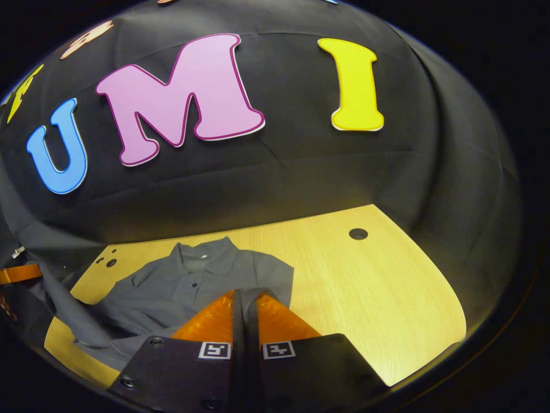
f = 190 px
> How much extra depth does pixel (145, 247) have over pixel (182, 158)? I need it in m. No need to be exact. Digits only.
0.17
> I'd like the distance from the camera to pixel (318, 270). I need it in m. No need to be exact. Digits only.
0.38
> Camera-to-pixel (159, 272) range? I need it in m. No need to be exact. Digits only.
0.41
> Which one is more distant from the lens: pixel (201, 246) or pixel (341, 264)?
pixel (201, 246)
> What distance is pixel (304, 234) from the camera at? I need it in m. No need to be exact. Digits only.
0.51
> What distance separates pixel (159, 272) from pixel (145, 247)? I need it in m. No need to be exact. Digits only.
0.20
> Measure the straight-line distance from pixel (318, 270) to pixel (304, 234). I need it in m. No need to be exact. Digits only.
0.15
